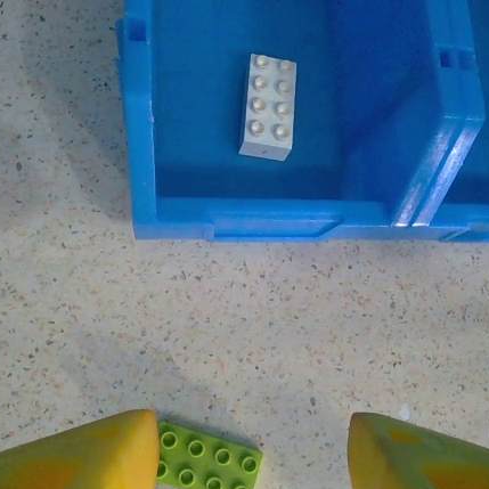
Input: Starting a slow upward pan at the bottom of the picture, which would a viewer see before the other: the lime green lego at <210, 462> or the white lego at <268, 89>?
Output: the lime green lego
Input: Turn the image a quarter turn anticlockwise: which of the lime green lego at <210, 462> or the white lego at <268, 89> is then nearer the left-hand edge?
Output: the white lego
